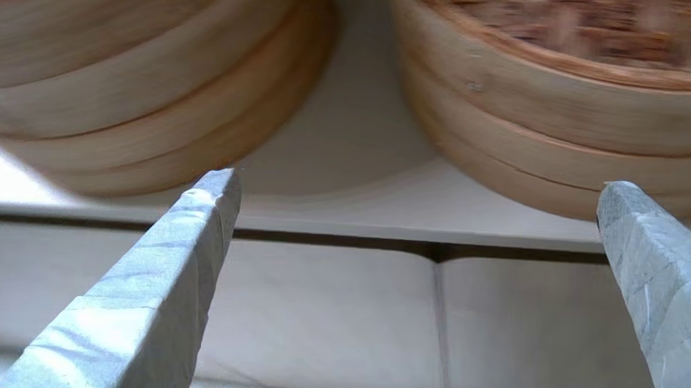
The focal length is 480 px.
From the lens, the spot at pixel column 384, row 146 is about 12.6 inches away.
Between the spot at pixel column 59, row 68 and the spot at pixel column 191, row 162, the one that comes first in depth is the spot at pixel column 59, row 68.
The camera sees the spot at pixel column 100, row 73 at a depth of 9.7 inches.
The spot at pixel column 485, row 205 lies at roughly 11.2 inches from the camera.
From the viewpoint of this photo, the spot at pixel column 435, row 227 is 11.2 inches away.
